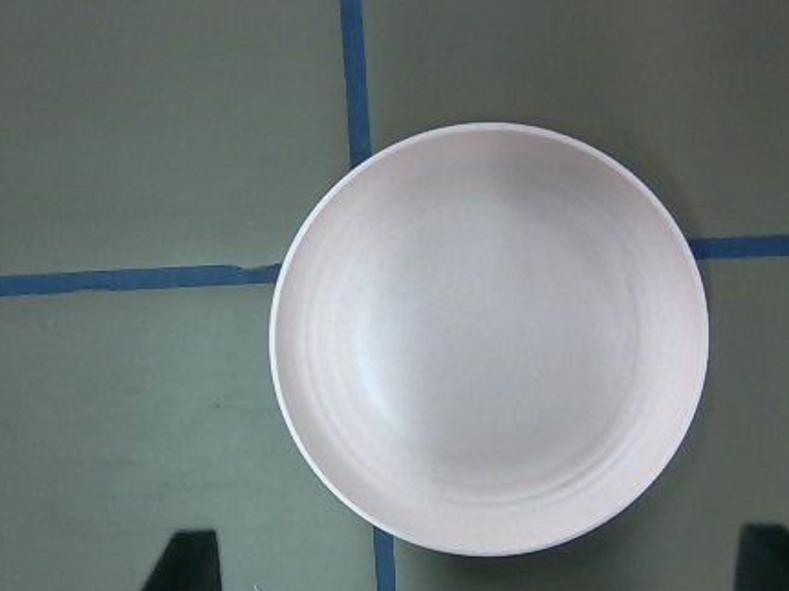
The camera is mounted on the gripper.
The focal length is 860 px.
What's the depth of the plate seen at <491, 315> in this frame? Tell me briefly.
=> Around 16.1 in.
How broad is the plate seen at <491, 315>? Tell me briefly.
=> roughly 7.8 in
